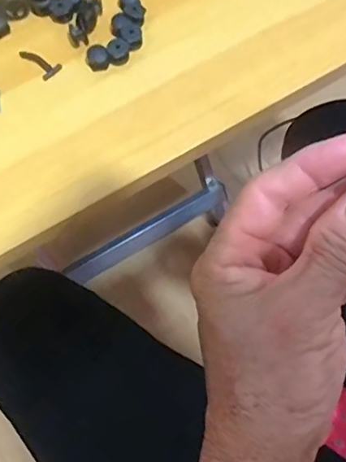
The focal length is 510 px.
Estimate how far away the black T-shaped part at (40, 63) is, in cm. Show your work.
Endpoints: (22, 50), (51, 78)
Physical size ~ 2.4 cm
Apparent size = sqrt((51 - 22)**2 + (78 - 50)**2) = 40 px
Depth = focal length * physical size / apparent size = 510 * 2.4 / 40 = 30.6 cm
